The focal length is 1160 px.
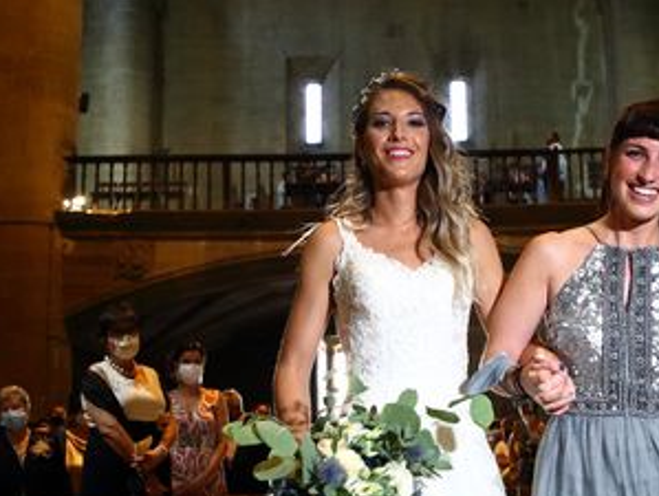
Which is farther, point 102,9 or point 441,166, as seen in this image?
point 102,9

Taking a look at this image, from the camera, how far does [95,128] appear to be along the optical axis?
73.7ft

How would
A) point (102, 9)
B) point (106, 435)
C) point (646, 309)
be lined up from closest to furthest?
point (646, 309) < point (106, 435) < point (102, 9)

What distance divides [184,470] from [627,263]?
15.2 ft

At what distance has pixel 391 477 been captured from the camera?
2216 mm

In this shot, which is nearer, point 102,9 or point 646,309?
point 646,309

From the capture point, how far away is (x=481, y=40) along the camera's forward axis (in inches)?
942

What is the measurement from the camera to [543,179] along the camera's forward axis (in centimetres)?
1755

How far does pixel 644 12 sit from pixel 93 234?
12.1m

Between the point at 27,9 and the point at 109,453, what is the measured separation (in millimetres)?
11780

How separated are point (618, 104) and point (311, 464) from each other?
21.0 meters

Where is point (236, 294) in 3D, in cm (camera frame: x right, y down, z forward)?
(-147, 74, 1856)

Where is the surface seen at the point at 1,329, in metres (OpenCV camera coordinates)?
(-4.24, 1.07, 15.19)

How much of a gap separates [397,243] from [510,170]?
51.6ft

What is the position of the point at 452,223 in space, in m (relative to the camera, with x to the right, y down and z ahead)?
(0.28, -0.05, 2.60)

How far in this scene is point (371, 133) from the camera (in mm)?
2609

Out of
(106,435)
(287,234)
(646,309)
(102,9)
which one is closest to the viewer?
(646,309)

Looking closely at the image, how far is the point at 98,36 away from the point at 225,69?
261 cm

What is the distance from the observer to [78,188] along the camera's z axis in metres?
16.7

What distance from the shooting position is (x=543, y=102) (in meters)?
23.6

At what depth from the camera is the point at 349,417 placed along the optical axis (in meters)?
2.29

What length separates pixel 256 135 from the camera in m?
23.7

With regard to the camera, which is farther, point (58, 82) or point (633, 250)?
point (58, 82)
